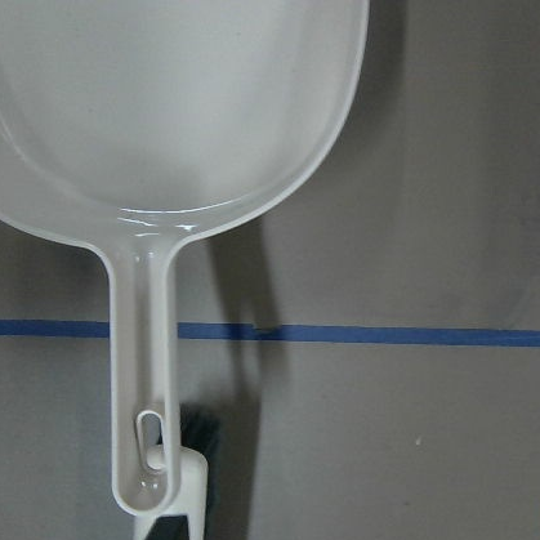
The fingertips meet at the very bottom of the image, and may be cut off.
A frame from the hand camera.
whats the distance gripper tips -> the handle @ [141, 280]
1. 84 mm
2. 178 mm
2. 178 mm
